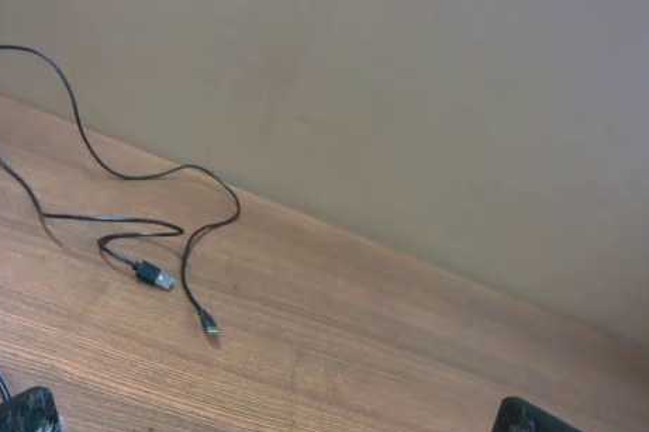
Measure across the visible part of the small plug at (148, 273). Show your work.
Physical span ≈ 3.3 cm
Edges: (136, 267), (171, 285)
Span in pixels = √((171 - 136)² + (285 - 267)²) = 39 px
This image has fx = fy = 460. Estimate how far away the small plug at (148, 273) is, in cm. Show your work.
Distance = focal length × physical span / span in pixels = 460 × 3.3 / 39 = 38.9 cm
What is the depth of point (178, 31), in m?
0.528
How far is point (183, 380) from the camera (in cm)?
31.5
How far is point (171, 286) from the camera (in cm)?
39.2
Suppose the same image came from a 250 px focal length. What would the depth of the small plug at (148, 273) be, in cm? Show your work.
Distance = focal length × physical span / span in pixels = 250 × 3.3 / 39 = 21.2 cm
